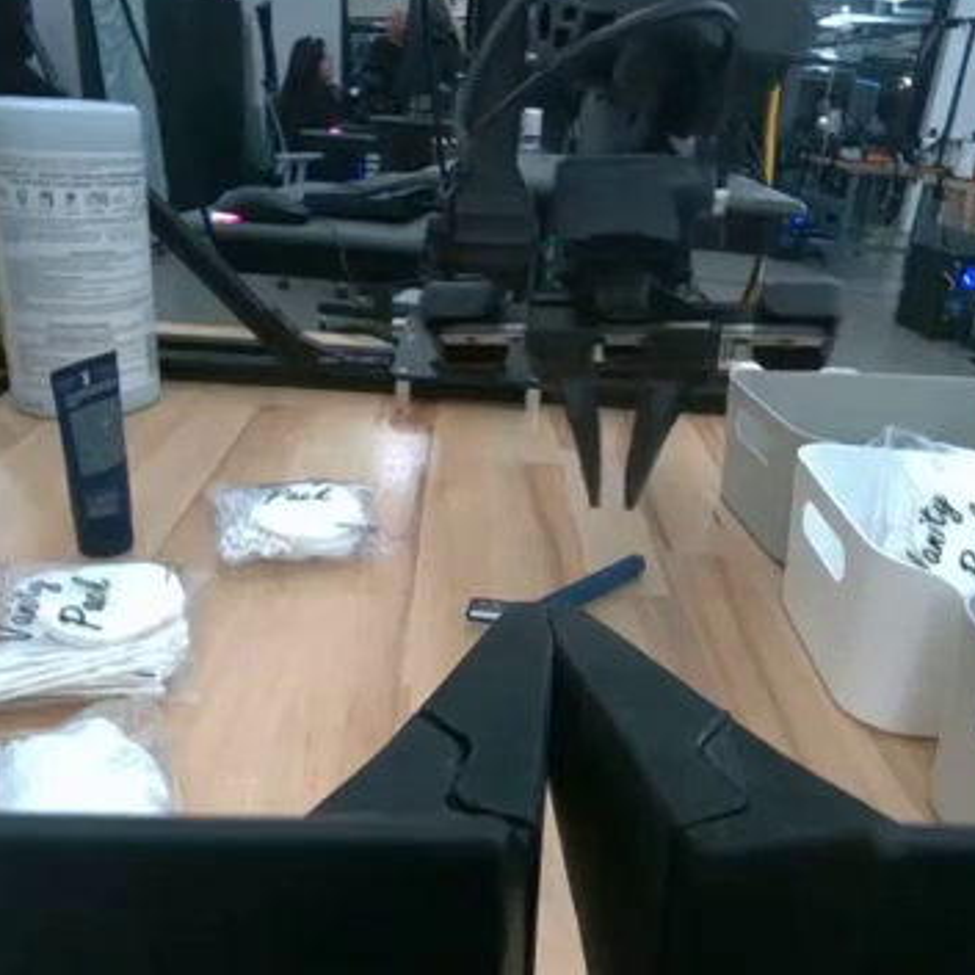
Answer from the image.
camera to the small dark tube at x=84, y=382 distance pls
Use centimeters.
43.2 centimeters
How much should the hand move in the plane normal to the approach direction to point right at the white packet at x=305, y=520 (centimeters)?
10.0 centimeters left; 12.8 centimeters down
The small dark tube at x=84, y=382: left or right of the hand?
Left
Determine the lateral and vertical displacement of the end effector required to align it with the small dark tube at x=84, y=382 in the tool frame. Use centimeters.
20.0 centimeters left; 5.0 centimeters down
